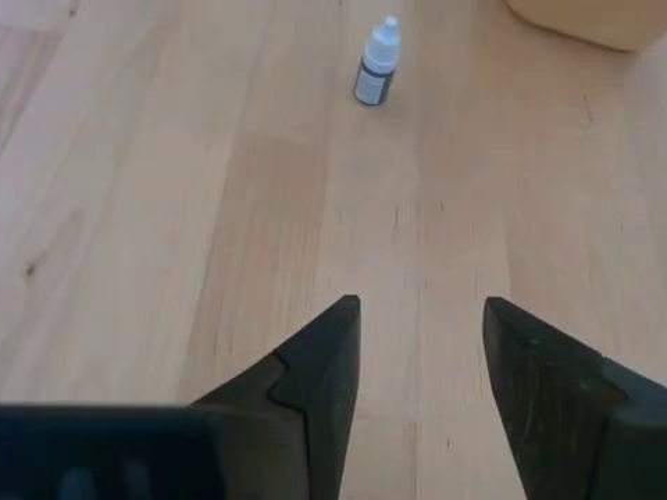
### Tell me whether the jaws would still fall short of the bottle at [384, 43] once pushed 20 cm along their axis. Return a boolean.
false

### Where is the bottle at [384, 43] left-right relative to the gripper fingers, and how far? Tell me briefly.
Just about 0.8 cm left.

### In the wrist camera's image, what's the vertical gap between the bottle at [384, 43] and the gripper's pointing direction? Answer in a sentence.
I'd say 7.2 cm up.

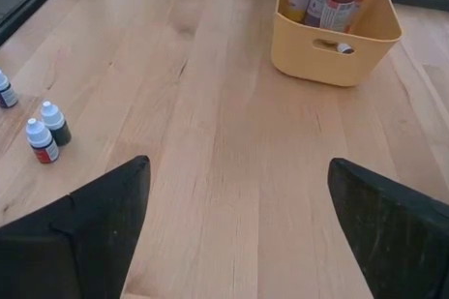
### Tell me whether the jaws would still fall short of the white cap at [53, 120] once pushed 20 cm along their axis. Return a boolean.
false

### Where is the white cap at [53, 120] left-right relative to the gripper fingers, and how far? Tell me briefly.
Just about 14.6 cm left.

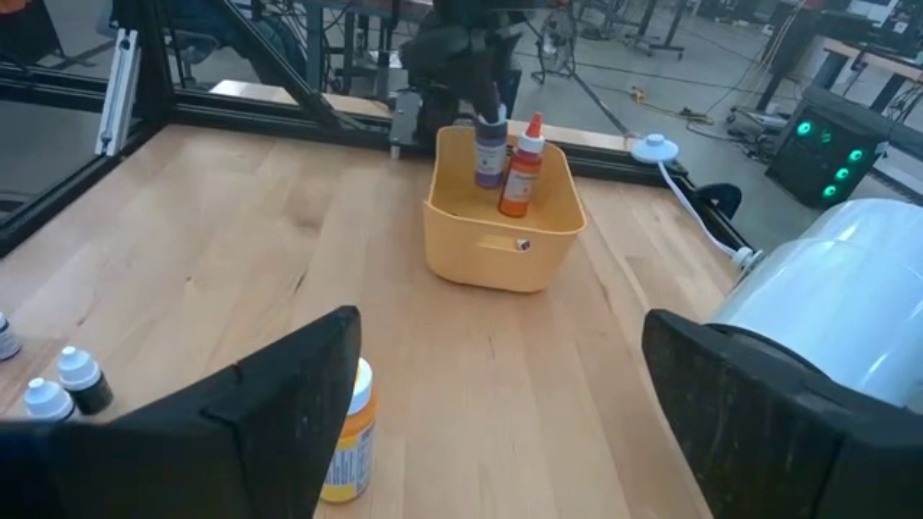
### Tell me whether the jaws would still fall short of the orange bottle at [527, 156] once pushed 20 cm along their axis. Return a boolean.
true

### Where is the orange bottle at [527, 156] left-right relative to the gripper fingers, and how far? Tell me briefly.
Just about 5.8 cm right.

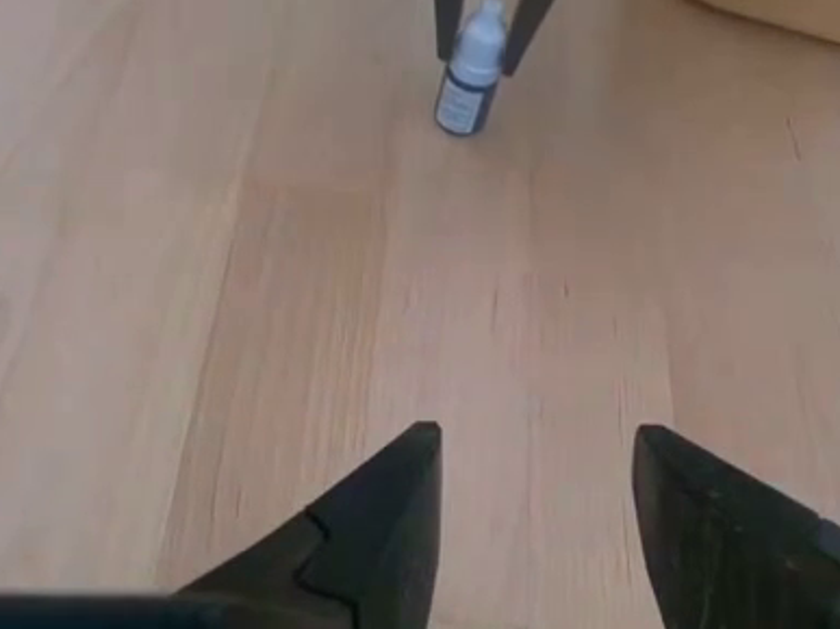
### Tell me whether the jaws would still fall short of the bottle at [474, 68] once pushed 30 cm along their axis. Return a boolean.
false

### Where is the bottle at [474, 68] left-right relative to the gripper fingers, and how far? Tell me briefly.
Just about 0.9 cm left.

